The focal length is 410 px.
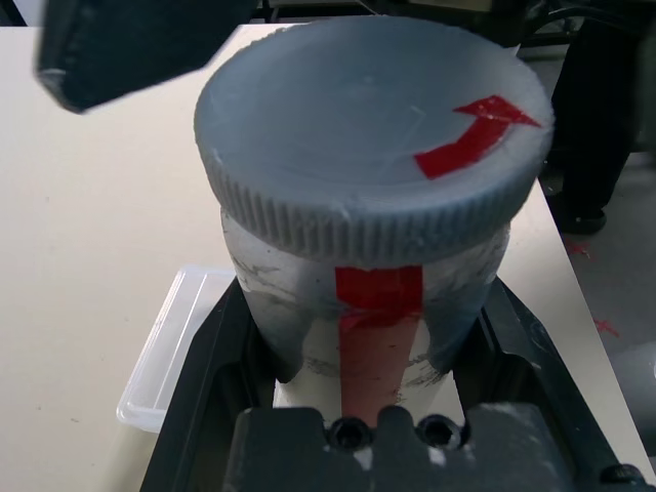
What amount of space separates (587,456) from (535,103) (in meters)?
0.05

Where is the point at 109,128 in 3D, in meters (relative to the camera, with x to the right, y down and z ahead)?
(-0.232, -0.127, 0.420)

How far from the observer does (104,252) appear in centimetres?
30.1

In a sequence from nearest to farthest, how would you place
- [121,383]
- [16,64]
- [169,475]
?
1. [169,475]
2. [121,383]
3. [16,64]

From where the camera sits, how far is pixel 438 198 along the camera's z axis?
0.172 feet

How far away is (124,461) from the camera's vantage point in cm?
20.4

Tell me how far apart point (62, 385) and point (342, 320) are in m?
0.24

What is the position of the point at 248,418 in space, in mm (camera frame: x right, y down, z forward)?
(-13, 27, 63)

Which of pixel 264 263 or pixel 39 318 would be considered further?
pixel 39 318

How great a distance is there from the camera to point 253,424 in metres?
0.06

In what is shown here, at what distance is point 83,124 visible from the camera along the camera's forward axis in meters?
0.43

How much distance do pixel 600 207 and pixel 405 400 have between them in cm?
136.3

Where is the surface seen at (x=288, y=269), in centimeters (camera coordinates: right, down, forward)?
(-0.6, 0.3, 6.4)

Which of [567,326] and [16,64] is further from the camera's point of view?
[16,64]

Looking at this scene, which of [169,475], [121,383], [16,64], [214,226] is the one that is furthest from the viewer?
[16,64]

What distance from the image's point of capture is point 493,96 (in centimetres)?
6.3

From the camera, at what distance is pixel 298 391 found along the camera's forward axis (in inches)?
3.81

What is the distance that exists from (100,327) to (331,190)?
0.26 metres

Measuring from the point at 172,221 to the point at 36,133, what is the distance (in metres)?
0.22

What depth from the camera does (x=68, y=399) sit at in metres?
0.23

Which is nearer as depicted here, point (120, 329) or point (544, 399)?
point (544, 399)

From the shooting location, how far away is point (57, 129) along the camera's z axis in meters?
0.42

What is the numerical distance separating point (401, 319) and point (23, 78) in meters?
0.62
